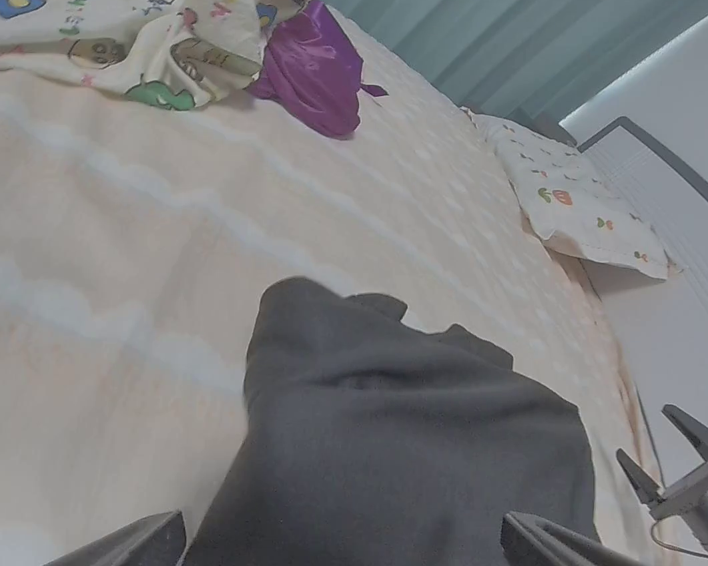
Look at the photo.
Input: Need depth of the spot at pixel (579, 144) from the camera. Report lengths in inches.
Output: Maybe 46.7 in.
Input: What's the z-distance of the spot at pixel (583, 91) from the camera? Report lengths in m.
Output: That's 1.306 m.
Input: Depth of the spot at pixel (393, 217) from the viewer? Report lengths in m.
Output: Around 0.286 m.
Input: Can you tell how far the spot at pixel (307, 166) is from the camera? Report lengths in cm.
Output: I'd say 24.7 cm.
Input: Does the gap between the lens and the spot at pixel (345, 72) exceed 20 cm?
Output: yes
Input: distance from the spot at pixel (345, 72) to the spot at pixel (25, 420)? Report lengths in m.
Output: About 0.339 m, straight-line.
